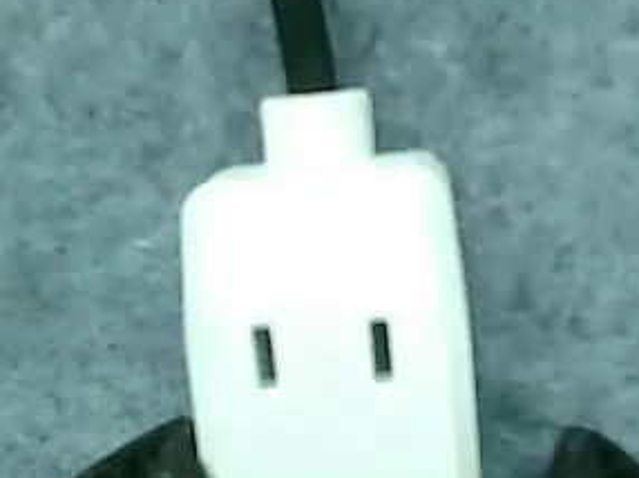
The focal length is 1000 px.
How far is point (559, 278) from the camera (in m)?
0.115
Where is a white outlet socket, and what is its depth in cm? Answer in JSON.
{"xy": [336, 387], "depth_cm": 10.4}
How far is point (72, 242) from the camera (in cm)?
12.7
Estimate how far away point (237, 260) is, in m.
0.102
